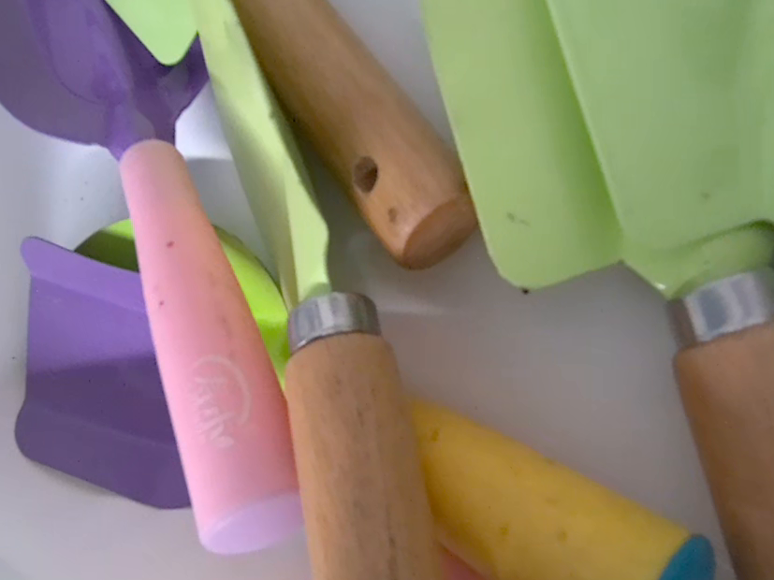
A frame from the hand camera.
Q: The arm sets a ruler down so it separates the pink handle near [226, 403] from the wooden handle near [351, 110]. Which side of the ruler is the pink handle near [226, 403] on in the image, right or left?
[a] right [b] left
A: [b] left
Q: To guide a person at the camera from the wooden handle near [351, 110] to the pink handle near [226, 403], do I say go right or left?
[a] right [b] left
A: [b] left
